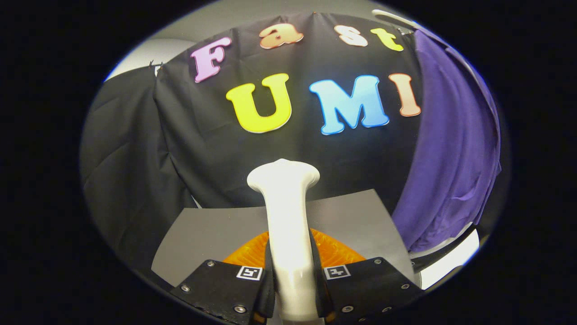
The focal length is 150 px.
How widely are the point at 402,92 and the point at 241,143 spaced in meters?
0.90

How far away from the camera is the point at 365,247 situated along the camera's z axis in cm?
16.9

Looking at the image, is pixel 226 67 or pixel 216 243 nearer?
pixel 216 243

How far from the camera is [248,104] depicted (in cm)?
62.5

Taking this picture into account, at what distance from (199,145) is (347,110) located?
748 millimetres

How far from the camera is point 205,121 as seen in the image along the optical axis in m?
0.61

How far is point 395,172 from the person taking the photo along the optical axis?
717 mm

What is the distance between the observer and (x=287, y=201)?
0.430ft

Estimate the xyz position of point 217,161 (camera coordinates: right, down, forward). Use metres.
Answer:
(-0.378, -0.042, 0.689)

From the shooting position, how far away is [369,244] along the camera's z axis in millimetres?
170

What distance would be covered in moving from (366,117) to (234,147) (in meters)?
0.67

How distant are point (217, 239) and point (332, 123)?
0.66m

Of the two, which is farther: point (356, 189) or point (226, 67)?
point (356, 189)

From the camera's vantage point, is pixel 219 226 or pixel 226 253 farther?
pixel 219 226

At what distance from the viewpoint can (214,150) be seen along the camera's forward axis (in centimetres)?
66.8

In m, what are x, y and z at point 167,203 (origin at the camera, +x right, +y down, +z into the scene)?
(-0.643, 0.207, 0.542)

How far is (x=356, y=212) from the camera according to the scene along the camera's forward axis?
234mm
